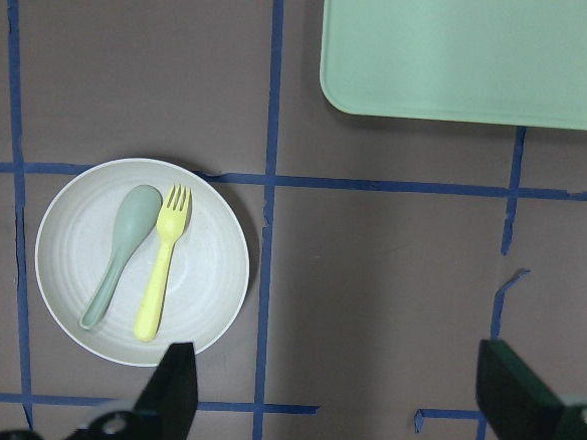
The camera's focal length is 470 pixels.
- Determine the axial distance between the fingertips and the mint-green rectangular tray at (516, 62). Give it in inches. A rough figure will do.
- Still 12 in.
- Please say whether the mint-green rectangular tray lies to the right of the robot's hand. Answer yes or no.
- yes
- Operator here: in the gripper camera, should I jog up or down to aim at the mint-green rectangular tray?
- It's up.
